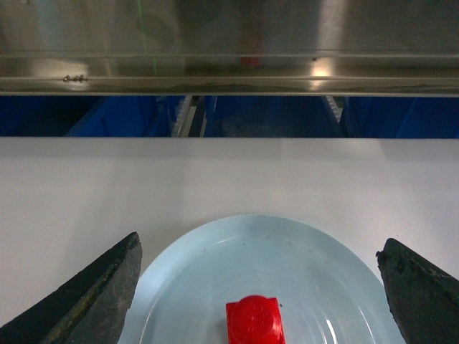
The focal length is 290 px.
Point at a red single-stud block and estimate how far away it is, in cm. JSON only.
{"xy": [256, 325], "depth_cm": 14.3}
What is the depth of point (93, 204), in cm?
26.7
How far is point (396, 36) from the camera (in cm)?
21.0
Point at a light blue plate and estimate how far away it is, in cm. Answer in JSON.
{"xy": [237, 259], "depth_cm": 22.3}
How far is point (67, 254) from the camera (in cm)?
23.6
